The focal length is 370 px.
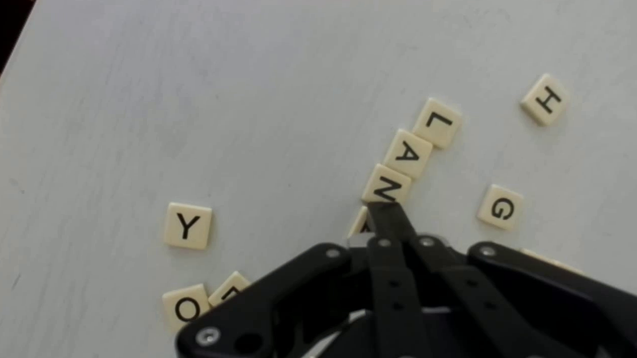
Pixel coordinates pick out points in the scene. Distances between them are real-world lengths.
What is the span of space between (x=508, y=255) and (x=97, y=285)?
166 millimetres

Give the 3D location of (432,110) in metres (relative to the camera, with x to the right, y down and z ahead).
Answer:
(0.054, -0.033, 0.176)

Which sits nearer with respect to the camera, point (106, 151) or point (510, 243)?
point (106, 151)

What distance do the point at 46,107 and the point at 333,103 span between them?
12.0 centimetres

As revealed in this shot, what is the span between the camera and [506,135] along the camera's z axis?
185mm

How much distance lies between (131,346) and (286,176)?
0.10 meters

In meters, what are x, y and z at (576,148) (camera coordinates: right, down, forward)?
(0.133, -0.016, 0.191)

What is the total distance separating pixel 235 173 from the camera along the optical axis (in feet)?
0.55

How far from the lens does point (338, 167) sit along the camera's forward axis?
6.84 inches

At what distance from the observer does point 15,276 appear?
0.16 m

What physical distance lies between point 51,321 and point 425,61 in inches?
8.06

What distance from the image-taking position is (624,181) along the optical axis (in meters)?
0.20

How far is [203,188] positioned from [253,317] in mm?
88

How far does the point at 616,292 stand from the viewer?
0.10 metres

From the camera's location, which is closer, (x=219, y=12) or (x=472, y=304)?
(x=472, y=304)

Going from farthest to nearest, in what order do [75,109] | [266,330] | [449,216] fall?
[449,216], [75,109], [266,330]

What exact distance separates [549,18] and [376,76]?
9.2cm

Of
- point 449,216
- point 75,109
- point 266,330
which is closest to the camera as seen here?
point 266,330

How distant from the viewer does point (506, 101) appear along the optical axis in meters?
0.18

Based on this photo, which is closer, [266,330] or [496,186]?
[266,330]

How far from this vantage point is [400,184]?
6.95 inches

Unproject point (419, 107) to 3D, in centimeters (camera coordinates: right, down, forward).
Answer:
(4.8, -3.4, 17.7)

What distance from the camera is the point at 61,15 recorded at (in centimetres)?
15.1
